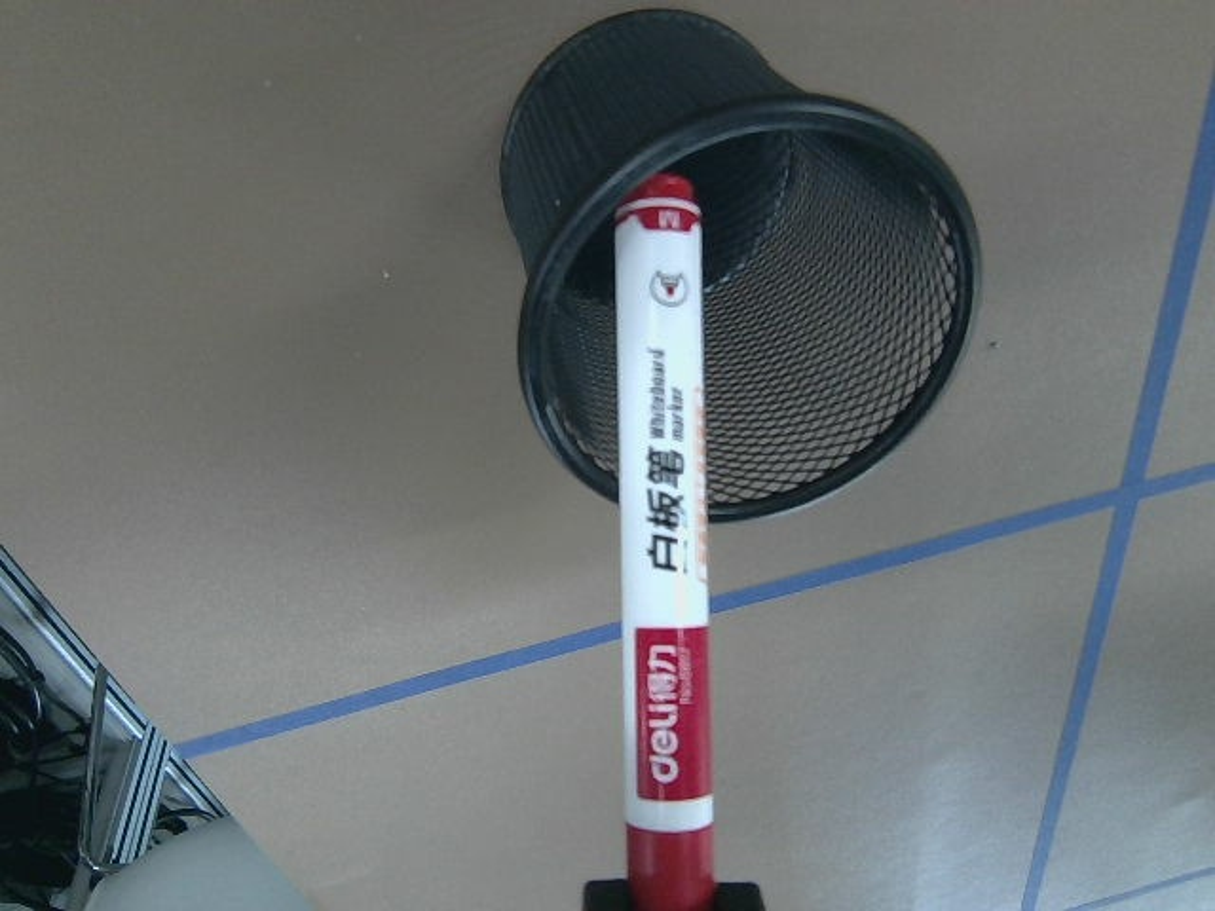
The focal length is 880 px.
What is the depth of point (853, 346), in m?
0.220
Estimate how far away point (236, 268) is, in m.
0.256
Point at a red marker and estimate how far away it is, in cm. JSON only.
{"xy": [659, 333], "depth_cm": 14.7}
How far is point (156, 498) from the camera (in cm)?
29.8
